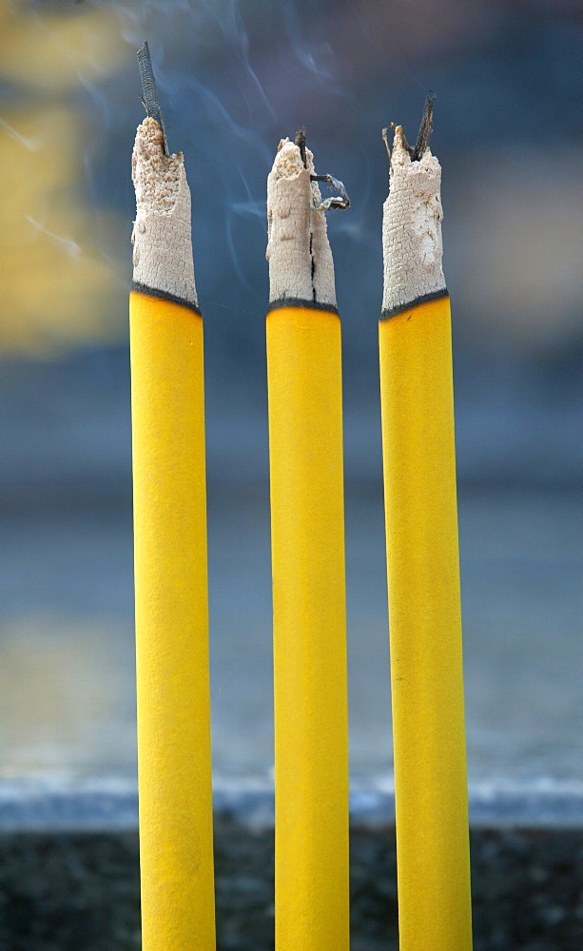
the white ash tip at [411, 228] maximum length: 2 cm
